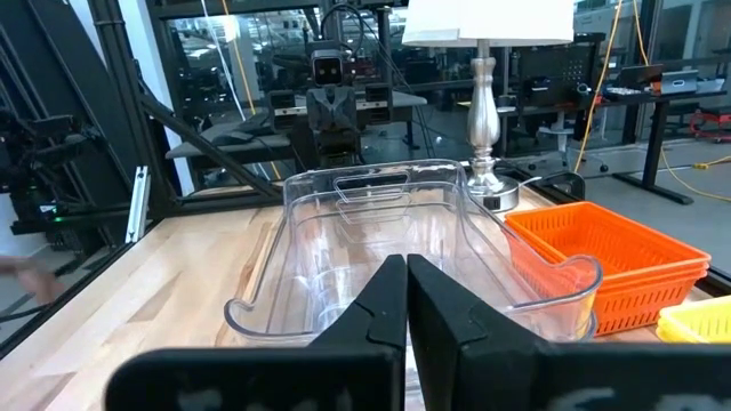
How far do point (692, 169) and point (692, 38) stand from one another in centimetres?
139.8

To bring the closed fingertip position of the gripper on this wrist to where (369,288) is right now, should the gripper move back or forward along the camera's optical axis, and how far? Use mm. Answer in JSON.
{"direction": "back", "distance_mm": 29}

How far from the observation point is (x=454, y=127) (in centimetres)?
383.4

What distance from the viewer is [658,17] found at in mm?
3271

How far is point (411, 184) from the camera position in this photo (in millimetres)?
337

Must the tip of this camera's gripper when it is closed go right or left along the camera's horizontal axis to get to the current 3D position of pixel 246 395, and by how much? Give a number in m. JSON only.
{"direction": "left", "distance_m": 0.023}

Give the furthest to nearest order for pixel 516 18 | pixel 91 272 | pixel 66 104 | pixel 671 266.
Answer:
1. pixel 66 104
2. pixel 91 272
3. pixel 516 18
4. pixel 671 266

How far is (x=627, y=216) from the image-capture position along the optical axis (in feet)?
8.254

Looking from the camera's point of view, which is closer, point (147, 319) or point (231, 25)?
point (147, 319)

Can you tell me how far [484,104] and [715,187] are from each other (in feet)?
10.764

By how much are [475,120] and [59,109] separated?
2692 mm

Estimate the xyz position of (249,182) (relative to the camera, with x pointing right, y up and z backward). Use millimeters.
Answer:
(-248, 46, -739)

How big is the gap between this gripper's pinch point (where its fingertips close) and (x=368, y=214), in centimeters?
23.2

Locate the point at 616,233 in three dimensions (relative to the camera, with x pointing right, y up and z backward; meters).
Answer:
(0.263, -0.031, -0.398)

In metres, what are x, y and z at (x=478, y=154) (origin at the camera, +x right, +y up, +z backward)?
(0.182, 0.088, -0.642)

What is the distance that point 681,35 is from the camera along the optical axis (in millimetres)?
3585

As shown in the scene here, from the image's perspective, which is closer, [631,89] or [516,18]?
[516,18]

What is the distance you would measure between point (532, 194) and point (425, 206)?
0.419 m

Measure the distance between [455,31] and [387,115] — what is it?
0.167 metres

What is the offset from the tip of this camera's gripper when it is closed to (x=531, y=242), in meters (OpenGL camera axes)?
(0.150, -0.020, -0.266)

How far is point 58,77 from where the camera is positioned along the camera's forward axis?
2.272 m

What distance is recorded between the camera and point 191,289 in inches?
18.52

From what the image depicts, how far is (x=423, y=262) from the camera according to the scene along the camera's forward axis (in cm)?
9.8

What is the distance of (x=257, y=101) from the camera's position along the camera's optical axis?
369.7cm

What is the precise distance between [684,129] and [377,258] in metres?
5.188

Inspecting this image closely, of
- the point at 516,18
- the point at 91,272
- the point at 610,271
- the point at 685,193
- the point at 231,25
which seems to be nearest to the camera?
the point at 610,271

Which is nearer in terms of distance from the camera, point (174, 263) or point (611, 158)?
point (174, 263)
